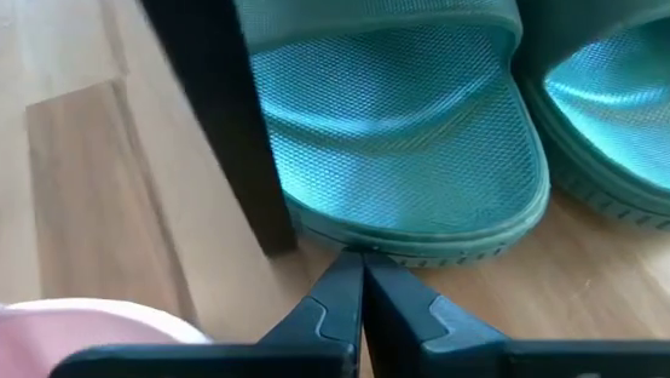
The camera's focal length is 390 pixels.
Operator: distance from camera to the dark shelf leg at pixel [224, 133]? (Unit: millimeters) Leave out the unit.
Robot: 67
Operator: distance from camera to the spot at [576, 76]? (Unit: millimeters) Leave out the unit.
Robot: 136
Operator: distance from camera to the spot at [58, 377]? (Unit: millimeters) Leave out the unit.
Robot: 36
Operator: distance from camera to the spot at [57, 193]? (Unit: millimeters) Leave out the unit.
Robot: 143
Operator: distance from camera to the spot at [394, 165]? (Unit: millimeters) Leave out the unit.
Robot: 116
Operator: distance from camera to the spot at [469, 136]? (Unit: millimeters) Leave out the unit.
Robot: 119
